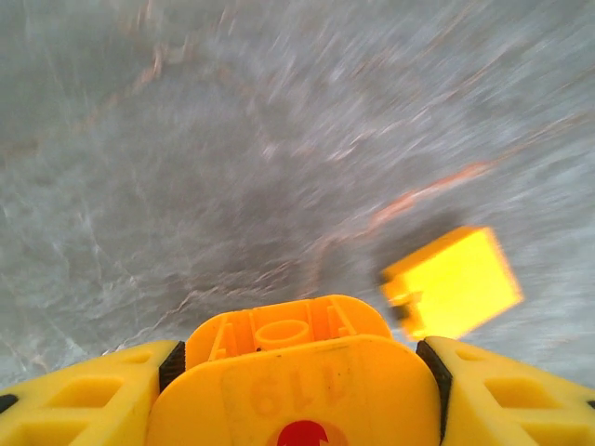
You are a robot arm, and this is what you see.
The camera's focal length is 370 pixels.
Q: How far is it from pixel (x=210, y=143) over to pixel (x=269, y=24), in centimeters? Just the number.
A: 5.1
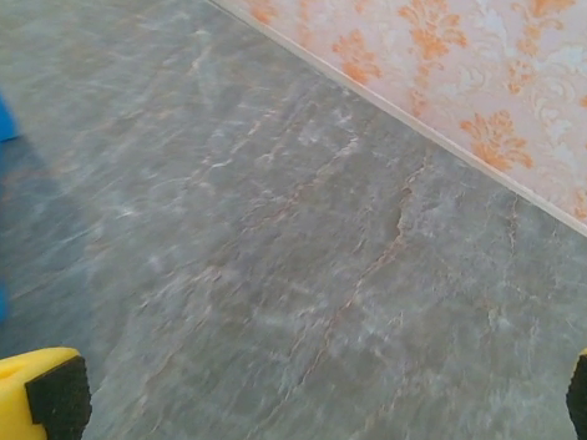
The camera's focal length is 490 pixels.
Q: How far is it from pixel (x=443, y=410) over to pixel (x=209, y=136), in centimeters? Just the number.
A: 20.8
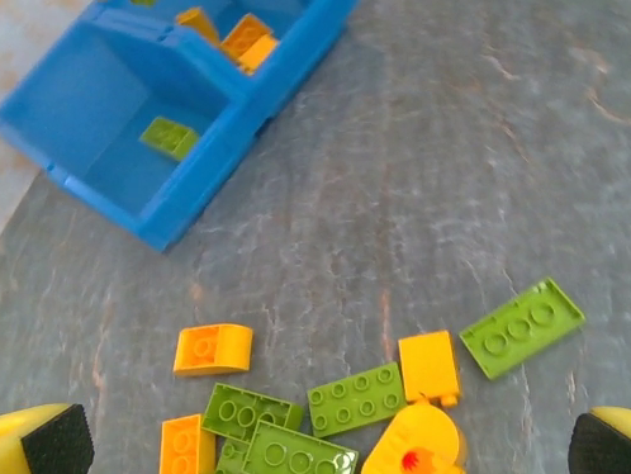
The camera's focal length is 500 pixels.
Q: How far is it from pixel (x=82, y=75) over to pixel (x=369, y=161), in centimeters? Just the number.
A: 34.6
